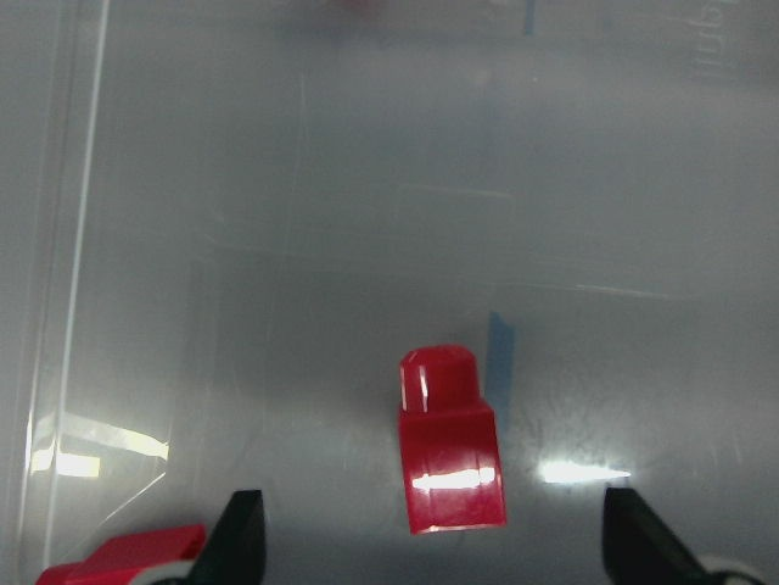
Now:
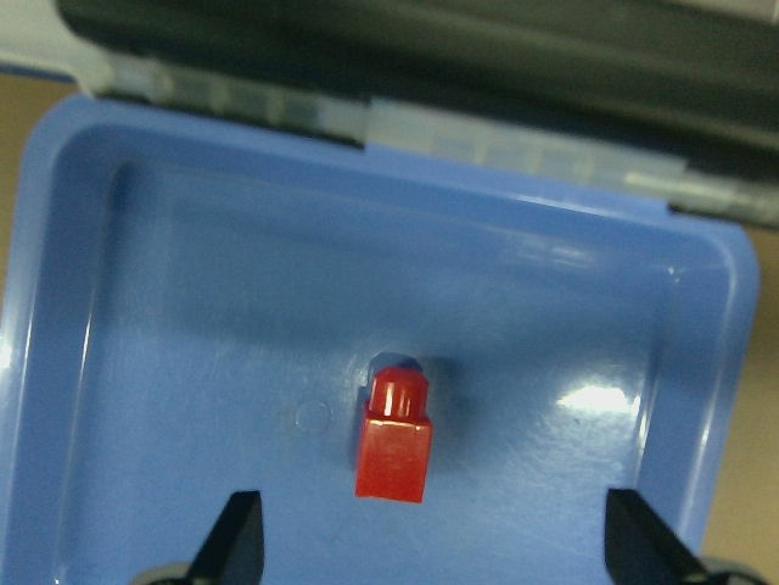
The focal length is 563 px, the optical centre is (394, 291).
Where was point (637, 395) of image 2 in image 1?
out of view
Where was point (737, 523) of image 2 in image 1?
out of view
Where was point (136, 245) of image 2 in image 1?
out of view
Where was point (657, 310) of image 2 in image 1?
out of view
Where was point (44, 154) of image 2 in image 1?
out of view
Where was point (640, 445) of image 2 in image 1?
out of view
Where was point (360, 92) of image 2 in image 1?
moved
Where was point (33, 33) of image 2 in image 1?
out of view
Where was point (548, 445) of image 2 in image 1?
out of view
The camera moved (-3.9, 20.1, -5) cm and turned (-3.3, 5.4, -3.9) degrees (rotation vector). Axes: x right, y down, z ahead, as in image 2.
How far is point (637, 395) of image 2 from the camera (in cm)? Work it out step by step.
Match in image 1: out of view, so can't triangulate
Depth by eye: about 29.3 cm
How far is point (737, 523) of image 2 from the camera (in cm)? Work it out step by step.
Match in image 1: out of view, so can't triangulate
Depth by eye: about 30.4 cm
